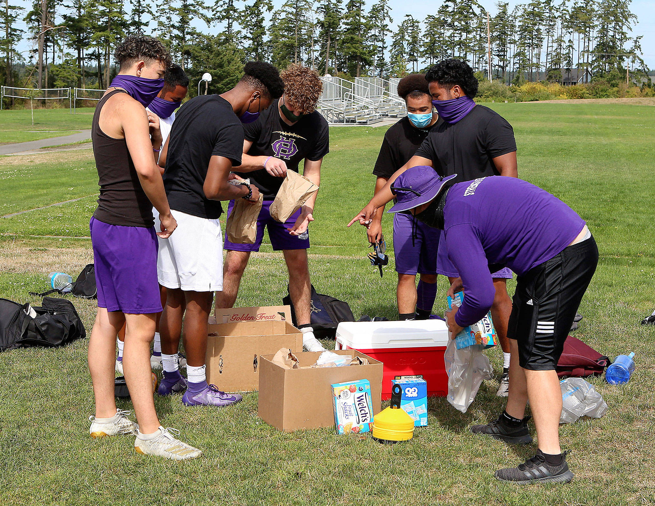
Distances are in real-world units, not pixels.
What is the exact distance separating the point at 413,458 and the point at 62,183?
17.5m

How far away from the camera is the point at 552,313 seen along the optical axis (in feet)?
10.0

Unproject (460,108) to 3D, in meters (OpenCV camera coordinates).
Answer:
(0.96, -1.04, 4.21)

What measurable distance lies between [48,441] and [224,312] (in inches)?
64.3

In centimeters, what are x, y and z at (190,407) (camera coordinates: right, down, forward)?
(-92, 104, 393)

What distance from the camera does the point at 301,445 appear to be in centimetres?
341

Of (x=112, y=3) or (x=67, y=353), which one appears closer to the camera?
(x=67, y=353)

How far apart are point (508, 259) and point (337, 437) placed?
1.46 m

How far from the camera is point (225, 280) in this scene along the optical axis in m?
5.01

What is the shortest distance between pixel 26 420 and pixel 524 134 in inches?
1172

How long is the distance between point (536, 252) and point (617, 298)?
14.2 feet

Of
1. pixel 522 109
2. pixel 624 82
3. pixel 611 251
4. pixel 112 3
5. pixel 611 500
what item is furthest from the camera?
pixel 624 82

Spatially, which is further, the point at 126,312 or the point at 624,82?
the point at 624,82

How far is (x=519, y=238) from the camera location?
308 cm

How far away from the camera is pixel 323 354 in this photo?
3994mm

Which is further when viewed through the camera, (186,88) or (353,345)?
(186,88)

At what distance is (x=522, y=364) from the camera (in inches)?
123

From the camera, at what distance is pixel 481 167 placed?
4195 millimetres

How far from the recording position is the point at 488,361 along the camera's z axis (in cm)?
365

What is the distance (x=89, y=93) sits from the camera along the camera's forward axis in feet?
173

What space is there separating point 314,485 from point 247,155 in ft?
9.59

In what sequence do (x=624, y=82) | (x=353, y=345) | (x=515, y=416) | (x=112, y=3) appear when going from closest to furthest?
1. (x=515, y=416)
2. (x=353, y=345)
3. (x=112, y=3)
4. (x=624, y=82)

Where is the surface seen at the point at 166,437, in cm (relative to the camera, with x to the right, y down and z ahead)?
(-90, 104, 329)
